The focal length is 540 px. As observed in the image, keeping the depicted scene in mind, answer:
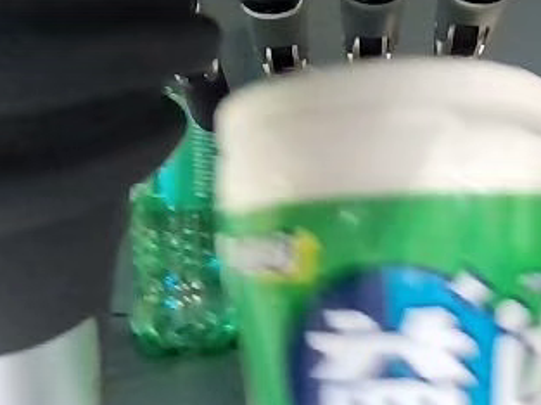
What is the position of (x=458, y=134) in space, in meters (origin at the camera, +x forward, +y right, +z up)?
(0.071, 0.026, 0.009)

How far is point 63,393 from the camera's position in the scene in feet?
0.232

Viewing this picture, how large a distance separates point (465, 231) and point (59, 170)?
0.156ft

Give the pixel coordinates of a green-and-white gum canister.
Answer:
(398, 327)

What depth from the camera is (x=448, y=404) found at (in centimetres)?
7.0

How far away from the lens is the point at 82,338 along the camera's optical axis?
0.233 ft

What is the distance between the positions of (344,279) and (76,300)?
0.032 m

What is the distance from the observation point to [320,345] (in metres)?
0.072

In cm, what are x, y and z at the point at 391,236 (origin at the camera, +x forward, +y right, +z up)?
(6.9, 1.6, -0.4)

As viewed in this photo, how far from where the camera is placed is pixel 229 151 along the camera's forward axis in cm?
8.6

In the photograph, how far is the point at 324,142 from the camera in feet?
0.247

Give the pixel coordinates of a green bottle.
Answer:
(173, 257)

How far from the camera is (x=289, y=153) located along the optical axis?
0.077 m

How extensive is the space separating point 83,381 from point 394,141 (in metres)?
0.051

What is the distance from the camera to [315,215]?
7.4cm
